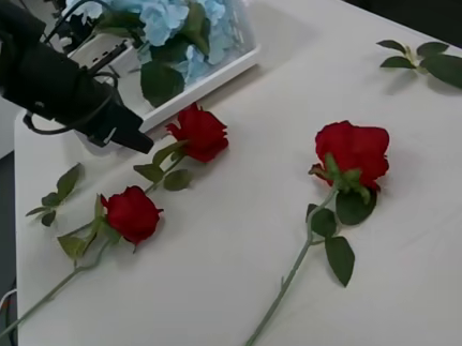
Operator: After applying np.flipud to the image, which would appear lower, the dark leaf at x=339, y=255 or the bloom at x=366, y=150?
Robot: the bloom
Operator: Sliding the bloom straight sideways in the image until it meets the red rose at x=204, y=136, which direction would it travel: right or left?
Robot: left
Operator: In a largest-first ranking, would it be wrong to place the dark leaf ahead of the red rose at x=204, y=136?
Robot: yes
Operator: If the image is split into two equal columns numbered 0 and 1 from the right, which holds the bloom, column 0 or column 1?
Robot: column 0
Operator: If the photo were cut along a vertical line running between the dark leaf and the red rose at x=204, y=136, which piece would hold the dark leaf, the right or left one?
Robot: right
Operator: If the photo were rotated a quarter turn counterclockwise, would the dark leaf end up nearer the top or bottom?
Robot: top
